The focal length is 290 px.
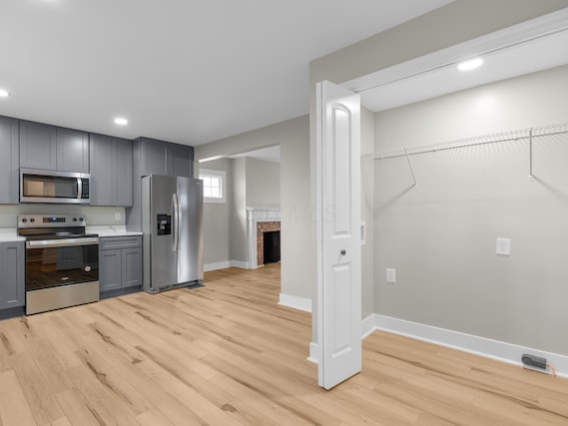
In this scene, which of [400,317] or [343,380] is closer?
[343,380]

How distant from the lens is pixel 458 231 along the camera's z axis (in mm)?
2610

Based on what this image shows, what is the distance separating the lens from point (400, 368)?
2.24 metres

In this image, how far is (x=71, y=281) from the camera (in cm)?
357

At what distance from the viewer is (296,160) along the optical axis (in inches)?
146

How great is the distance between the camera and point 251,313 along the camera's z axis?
3398 millimetres

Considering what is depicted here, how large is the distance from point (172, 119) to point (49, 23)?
1.85m

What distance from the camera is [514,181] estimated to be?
2365 millimetres

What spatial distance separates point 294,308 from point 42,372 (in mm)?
2488

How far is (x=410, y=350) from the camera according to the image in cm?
254

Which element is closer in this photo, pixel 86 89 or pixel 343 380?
pixel 343 380

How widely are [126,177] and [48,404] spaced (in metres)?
3.41

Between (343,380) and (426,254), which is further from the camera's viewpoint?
(426,254)

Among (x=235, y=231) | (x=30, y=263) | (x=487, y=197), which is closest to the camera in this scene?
(x=487, y=197)

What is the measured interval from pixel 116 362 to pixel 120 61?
7.84ft

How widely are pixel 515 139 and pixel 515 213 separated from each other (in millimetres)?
578

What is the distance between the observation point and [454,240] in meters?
2.63

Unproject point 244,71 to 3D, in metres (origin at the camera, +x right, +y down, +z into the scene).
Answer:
(-0.35, -1.21, 2.45)

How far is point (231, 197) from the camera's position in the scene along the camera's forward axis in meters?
6.40

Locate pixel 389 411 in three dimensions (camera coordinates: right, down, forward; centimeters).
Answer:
(63, 119, 175)

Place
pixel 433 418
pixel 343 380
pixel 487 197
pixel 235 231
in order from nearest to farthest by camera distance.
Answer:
pixel 433 418, pixel 343 380, pixel 487 197, pixel 235 231

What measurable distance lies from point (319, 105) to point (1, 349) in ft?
10.9

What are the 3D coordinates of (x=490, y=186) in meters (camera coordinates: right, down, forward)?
(1.71, -0.23, 2.47)
